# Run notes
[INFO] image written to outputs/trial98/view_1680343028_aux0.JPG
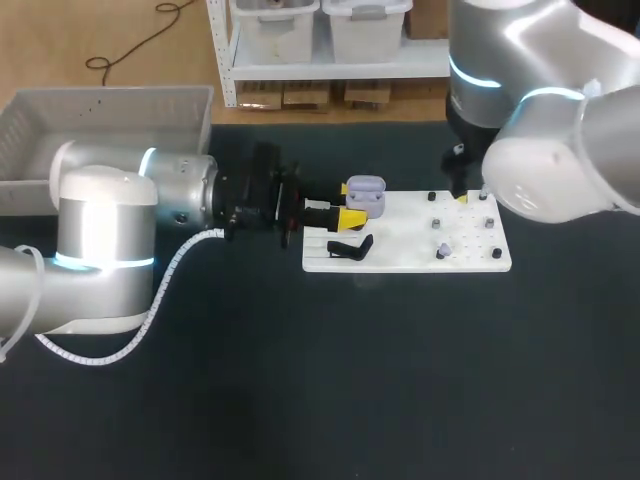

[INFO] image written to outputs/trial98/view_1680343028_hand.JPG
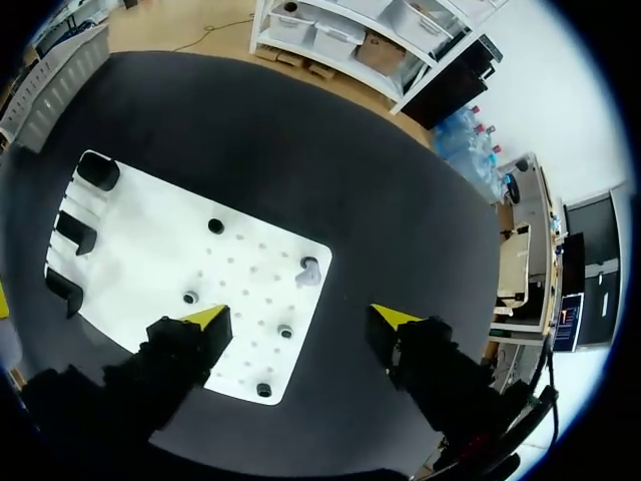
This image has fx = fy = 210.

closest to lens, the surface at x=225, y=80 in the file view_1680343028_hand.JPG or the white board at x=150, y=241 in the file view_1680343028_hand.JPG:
white board at x=150, y=241 in the file view_1680343028_hand.JPG
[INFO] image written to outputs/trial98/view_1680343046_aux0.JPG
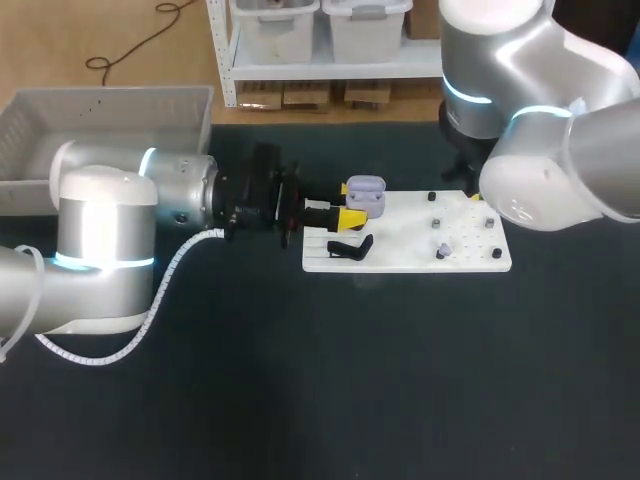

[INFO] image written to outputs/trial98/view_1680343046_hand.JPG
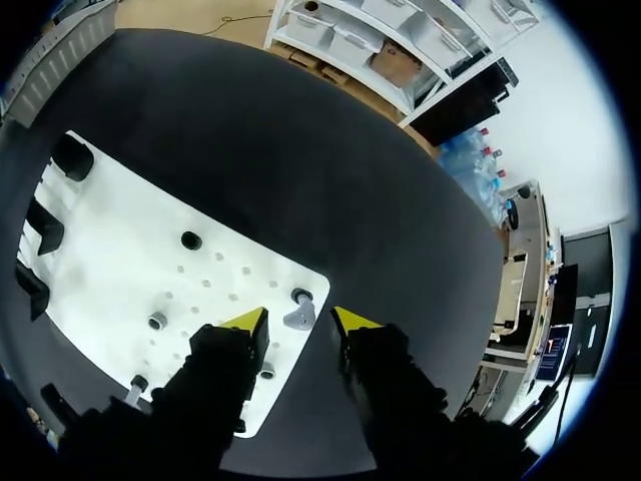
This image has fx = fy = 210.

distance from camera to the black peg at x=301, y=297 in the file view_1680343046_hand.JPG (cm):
12.5
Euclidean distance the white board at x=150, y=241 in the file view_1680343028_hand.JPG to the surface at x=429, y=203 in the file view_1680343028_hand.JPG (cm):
30.1
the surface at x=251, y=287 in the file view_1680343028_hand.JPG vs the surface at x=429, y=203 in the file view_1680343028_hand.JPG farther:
surface at x=429, y=203 in the file view_1680343028_hand.JPG
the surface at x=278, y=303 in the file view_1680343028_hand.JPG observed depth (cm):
16.3
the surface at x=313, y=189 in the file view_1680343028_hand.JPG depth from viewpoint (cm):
19.2
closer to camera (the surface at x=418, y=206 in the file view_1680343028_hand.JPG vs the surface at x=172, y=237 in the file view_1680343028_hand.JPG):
surface at x=172, y=237 in the file view_1680343028_hand.JPG
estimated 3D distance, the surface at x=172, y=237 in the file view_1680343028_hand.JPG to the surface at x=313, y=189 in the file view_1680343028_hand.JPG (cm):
13.1
